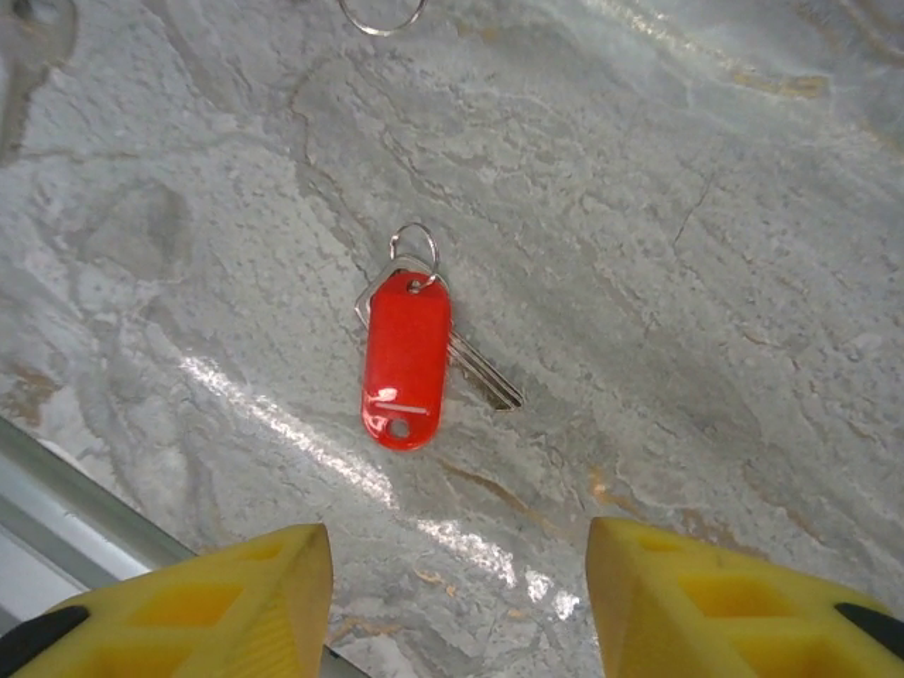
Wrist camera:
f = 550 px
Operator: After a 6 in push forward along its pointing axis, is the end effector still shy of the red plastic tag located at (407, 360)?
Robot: Nope
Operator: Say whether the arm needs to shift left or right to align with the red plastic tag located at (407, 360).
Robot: left
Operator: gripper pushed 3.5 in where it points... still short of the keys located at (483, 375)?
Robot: Nope
